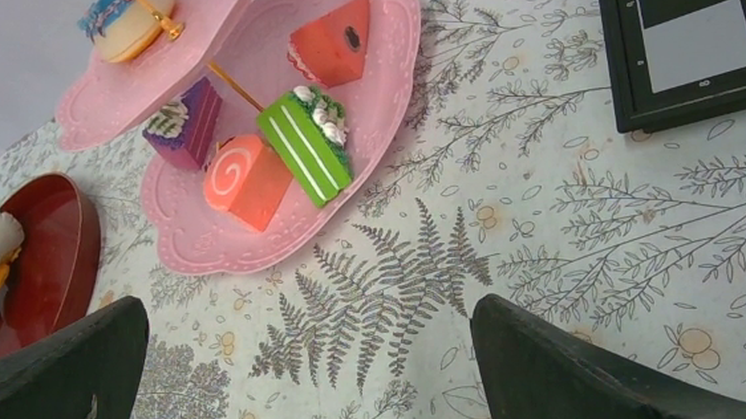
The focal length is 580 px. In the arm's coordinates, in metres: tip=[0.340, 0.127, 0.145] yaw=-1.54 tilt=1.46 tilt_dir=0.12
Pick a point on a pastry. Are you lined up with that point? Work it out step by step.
Pastry: pixel (328, 45)
Going straight down, the gripper lands at: (515, 418)
Offset right in the image ≈ -0.065 m
Offset up in the image ≈ 0.246 m
Image right, in the arm's axes = (cos(yaw), sin(yaw)) = (cos(-1.54), sin(-1.54)) = (0.031, -1.000)
Image up, in the arm's axes = (-sin(yaw), cos(yaw)) = (1.000, 0.031)
Move = offset right × image right + offset up × image up = -0.065 × (0.031, -1.000) + 0.246 × (1.000, 0.031) = (0.244, 0.073) m
New position = tip + move = (0.340, 0.127) + (0.244, 0.073) = (0.584, 0.200) m
Distance to move = √(0.244² + 0.073²) = 0.255 m
Lined up (within 0.02 m)? 0.255 ≥ 0.02, so no
